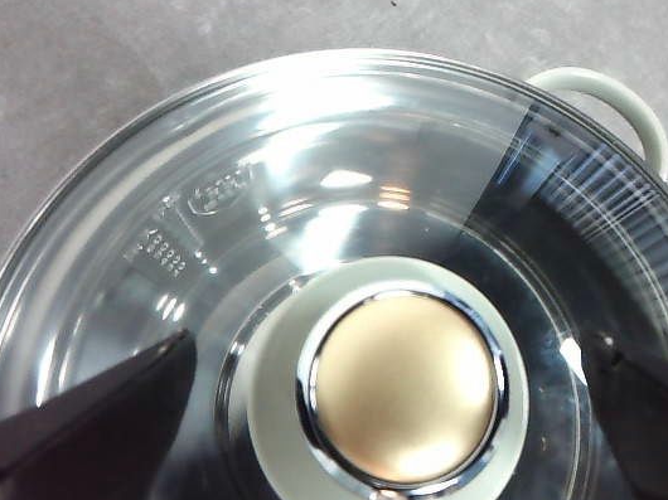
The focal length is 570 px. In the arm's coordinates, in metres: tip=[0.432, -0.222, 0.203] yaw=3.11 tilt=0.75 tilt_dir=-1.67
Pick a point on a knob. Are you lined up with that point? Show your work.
Knob: at (398, 392)
Going straight down, the gripper lands at: (388, 345)
Offset right in the picture ≈ 0.001 m
Offset up in the picture ≈ -0.012 m
Picture right, in the arm's axes = (cos(yaw), sin(yaw)) = (cos(3.11), sin(3.11)) = (-1.000, 0.032)
Picture up, in the arm's axes = (-sin(yaw), cos(yaw)) = (-0.032, -1.000)
Move = offset right × picture right + offset up × picture up = 0.001 × (-1.000, 0.032) + (-0.012) × (-0.032, -1.000) = (-0.001, 0.012) m
Target = tip + move = (0.432, -0.222) + (-0.001, 0.012) = (0.431, -0.210) m
Distance to move = √((-0.001)² + 0.012²) = 0.012 m
Lined up (within 0.02 m)? 0.012 < 0.02, so yes
